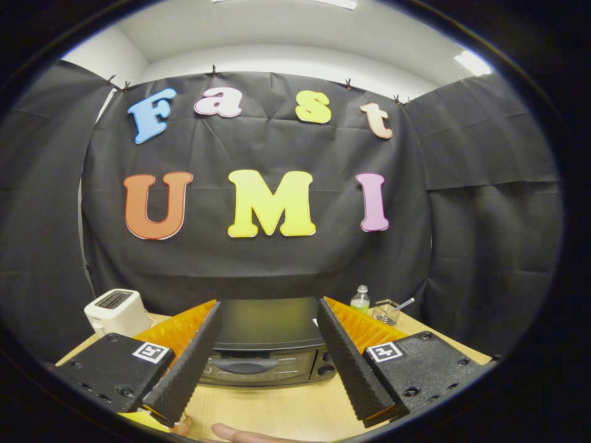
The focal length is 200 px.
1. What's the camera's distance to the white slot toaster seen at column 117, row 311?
12.3 in
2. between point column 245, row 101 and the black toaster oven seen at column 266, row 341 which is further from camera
point column 245, row 101
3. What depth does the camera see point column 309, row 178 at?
33.8 in
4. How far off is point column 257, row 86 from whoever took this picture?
34.2 in
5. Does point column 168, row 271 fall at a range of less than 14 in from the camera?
nope
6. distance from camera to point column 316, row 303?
18.9 in
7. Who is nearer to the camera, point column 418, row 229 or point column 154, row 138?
point column 154, row 138
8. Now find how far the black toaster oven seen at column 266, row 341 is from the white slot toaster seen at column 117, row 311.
16.0 in
